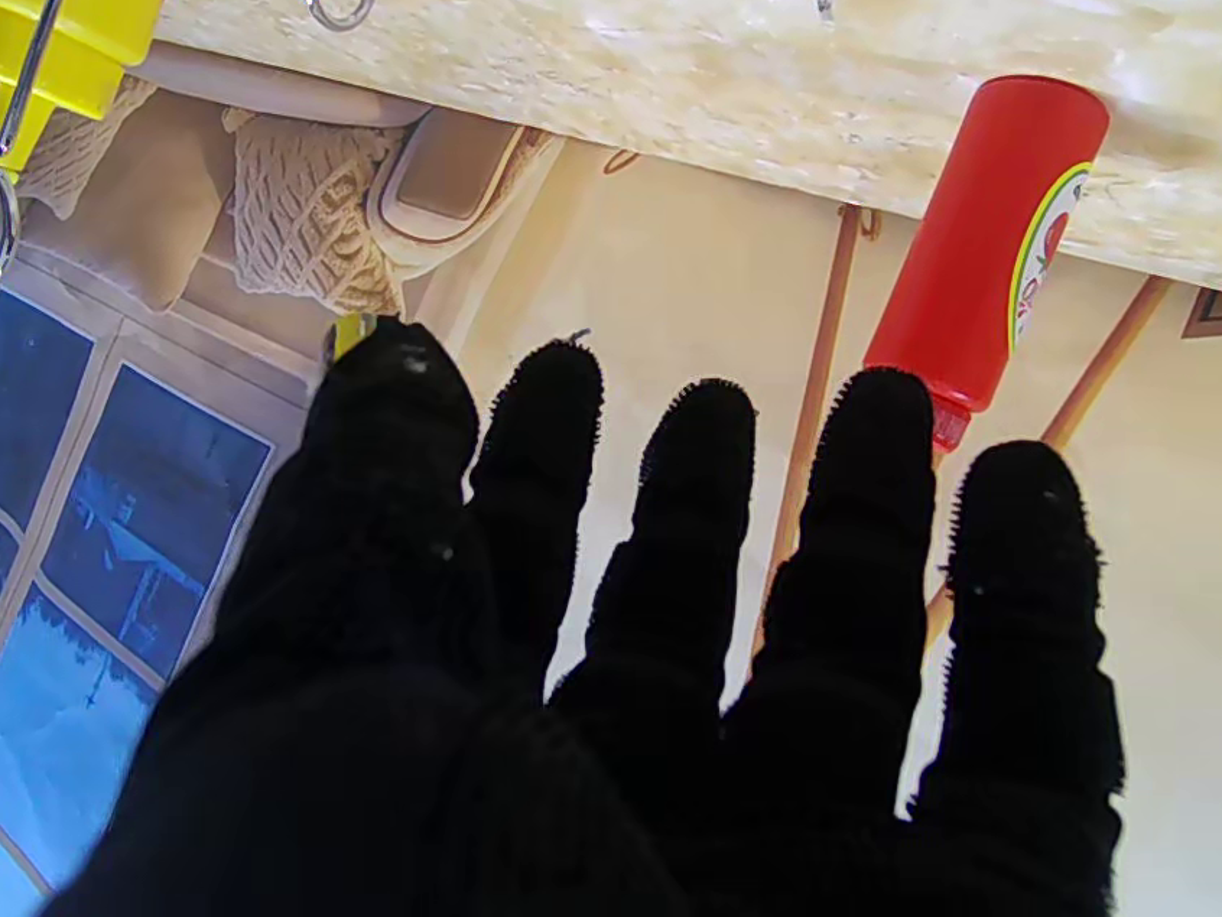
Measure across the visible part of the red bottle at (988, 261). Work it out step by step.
True size ≈ 4.5 cm
Opposite edges: (917, 232), (1040, 283)
Apparent size = √((1040 - 917)² + (283 - 232)²) = 133 px
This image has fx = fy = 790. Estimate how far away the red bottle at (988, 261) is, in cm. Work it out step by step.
Depth = focal length × true size / apparent size = 790 × 4.5 / 133 = 26.7 cm
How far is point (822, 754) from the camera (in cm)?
10.1
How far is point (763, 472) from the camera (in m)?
0.514
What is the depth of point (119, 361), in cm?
70.4
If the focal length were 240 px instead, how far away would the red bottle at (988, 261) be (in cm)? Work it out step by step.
Depth = focal length × true size / apparent size = 240 × 4.5 / 133 = 8.1 cm
